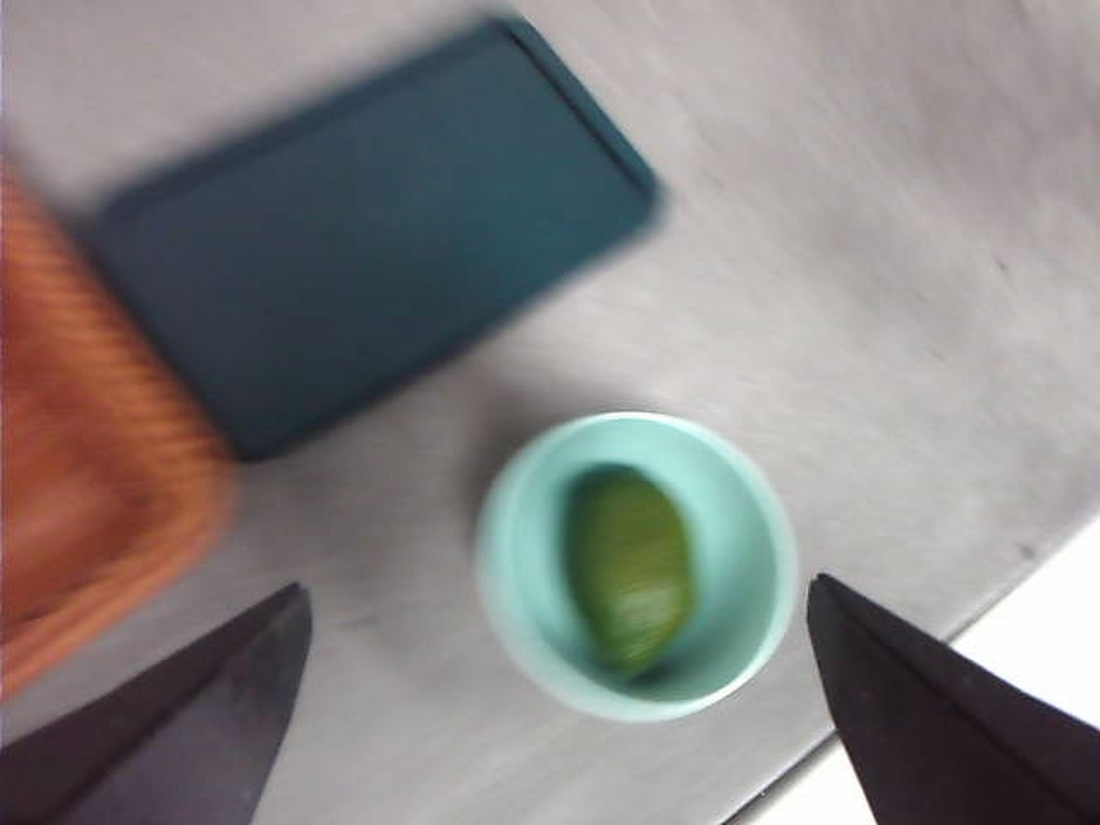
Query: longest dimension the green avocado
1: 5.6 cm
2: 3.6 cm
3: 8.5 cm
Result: 3
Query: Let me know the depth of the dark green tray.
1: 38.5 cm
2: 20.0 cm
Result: 1
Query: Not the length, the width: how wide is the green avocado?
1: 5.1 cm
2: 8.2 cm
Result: 1
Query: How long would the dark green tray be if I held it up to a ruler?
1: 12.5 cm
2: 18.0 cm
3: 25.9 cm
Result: 3
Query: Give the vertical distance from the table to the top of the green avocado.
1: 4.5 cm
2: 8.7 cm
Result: 1
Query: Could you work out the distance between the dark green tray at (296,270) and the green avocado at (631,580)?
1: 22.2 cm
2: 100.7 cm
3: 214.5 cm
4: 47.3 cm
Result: 1
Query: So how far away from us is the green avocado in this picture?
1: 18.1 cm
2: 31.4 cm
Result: 2
